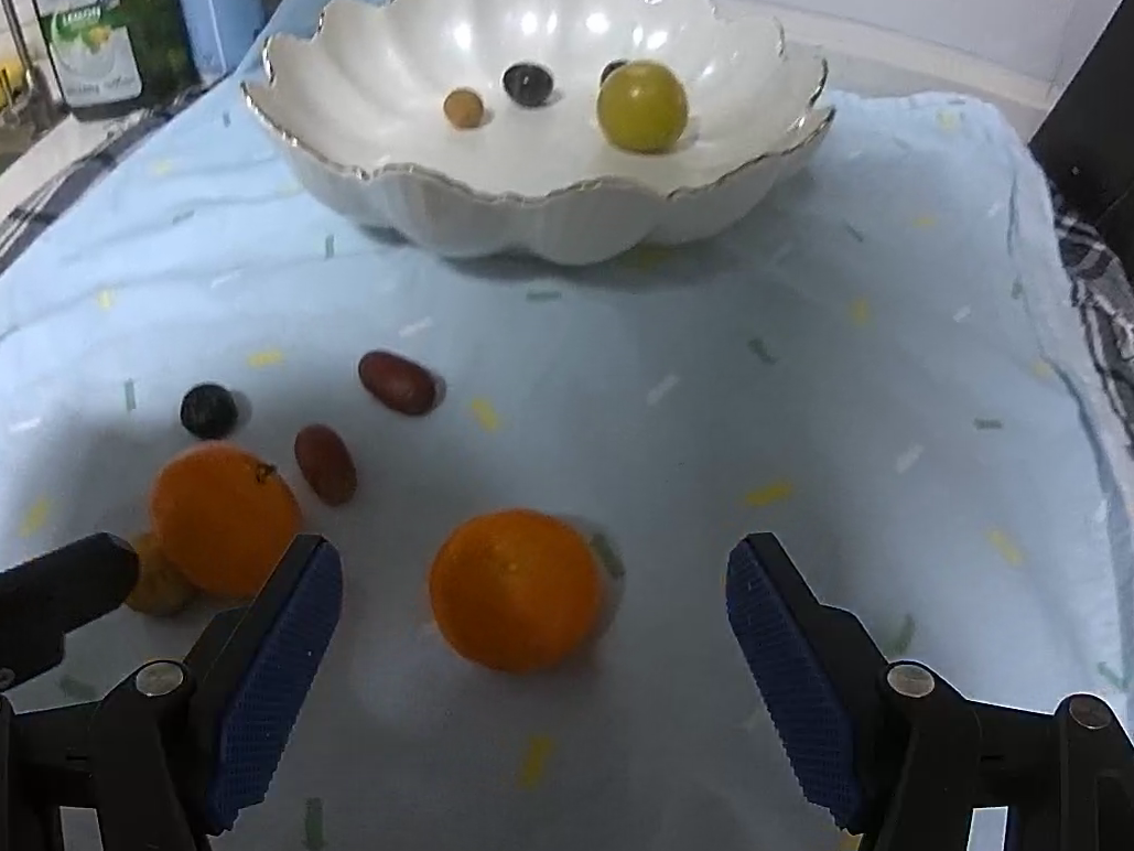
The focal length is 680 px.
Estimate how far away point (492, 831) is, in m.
0.142
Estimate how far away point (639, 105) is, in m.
0.326
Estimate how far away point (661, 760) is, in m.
0.156
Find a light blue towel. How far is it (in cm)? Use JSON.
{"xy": [864, 376], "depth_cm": 24.8}
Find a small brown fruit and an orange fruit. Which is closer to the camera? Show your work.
Small brown fruit: at (319, 451), depth ≈ 21.2 cm
Orange fruit: at (515, 590), depth ≈ 16.0 cm
Compare the depths: 16.0 < 21.2
Closer to the camera: orange fruit
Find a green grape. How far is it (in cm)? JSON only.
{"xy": [644, 112], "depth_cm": 32.6}
